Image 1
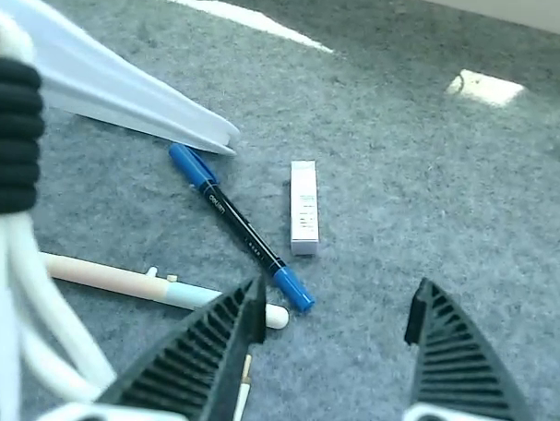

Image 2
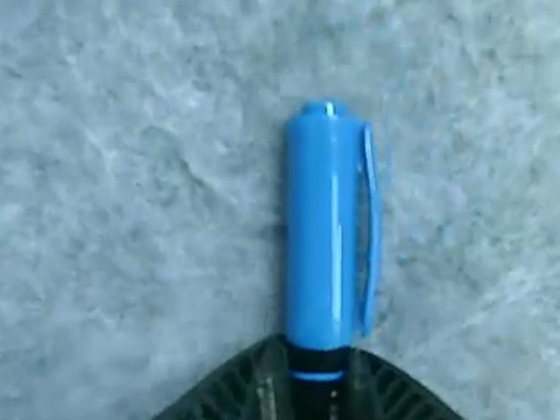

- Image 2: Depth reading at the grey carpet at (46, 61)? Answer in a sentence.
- That's 11.7cm.
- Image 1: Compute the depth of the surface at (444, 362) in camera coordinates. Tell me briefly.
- Estimated at 9.0cm.
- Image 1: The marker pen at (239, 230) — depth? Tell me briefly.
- About 23.7cm.
